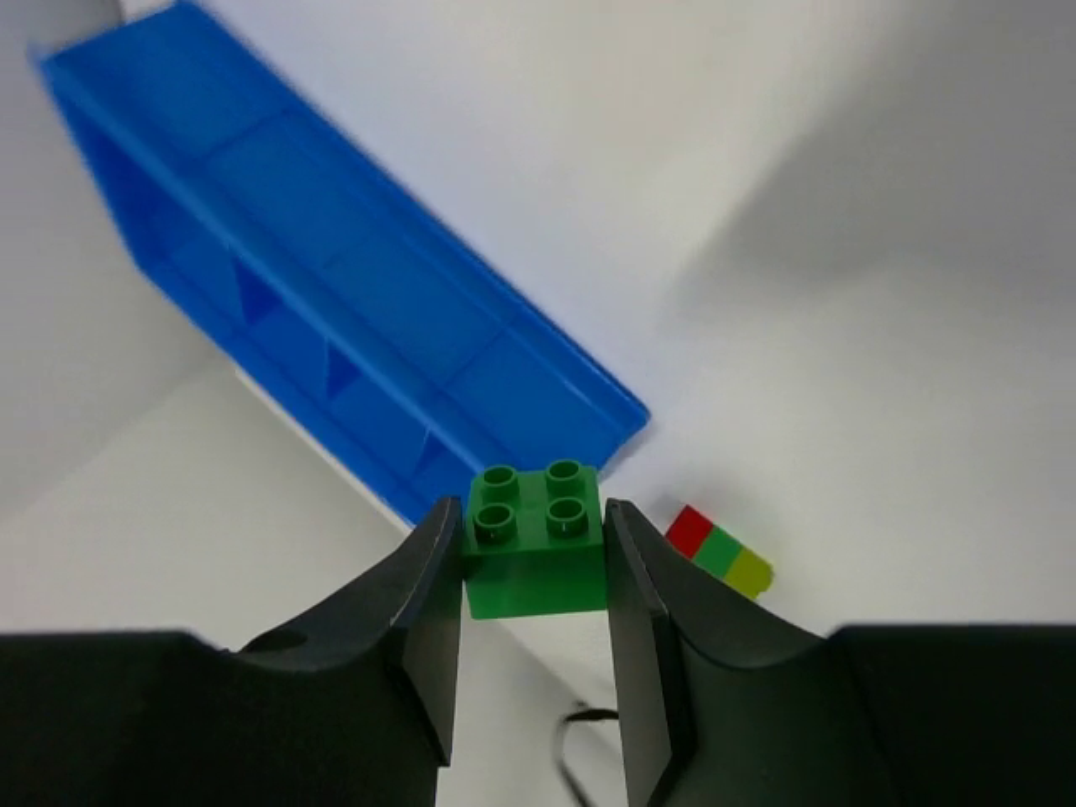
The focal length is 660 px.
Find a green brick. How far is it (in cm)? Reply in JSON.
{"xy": [532, 547], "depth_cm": 13.9}
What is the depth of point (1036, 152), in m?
0.157
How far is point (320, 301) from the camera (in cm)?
30.3
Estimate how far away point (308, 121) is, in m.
0.340
